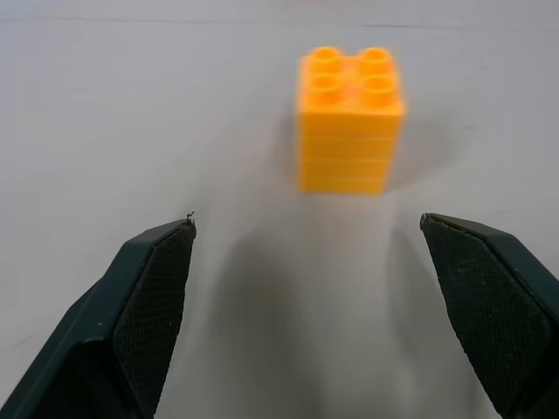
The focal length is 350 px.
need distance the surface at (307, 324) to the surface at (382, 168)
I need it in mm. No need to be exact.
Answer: 59 mm
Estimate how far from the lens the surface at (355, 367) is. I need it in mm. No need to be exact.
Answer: 93 mm
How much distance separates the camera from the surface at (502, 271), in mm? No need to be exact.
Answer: 66 mm
